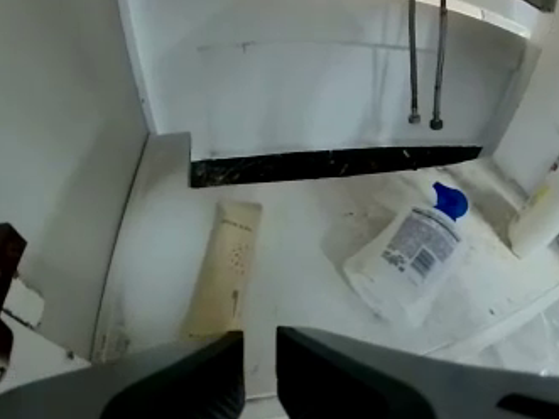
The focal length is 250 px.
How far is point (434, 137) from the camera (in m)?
0.592
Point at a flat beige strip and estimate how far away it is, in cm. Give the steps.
Location: (223, 266)
Endpoints: (199, 267), (251, 276)
Size in pixels = sqrt((251 - 199)**2 + (276 - 267)**2) = 53 px
True size ~ 4.7 cm
Depth = focal length * true size / size in pixels = 250 * 4.7 / 53 = 22.2 cm
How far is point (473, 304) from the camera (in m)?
0.188
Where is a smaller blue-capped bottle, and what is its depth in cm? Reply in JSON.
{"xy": [411, 252], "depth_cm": 18.4}
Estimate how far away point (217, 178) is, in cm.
54.0
